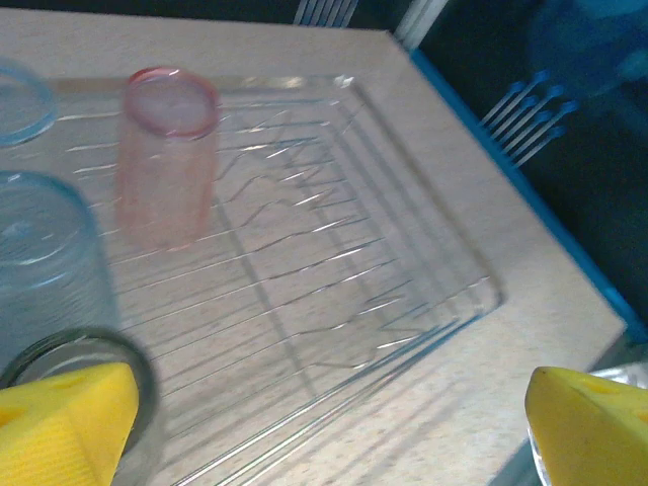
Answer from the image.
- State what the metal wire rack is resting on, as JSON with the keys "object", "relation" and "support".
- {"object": "metal wire rack", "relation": "on", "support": "countertop"}
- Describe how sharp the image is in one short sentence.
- The image is somewhat soft and blurry.
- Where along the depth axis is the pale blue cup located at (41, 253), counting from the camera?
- About 0.180 meters.
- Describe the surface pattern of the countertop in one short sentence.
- It is pale with a fine speckled pattern.
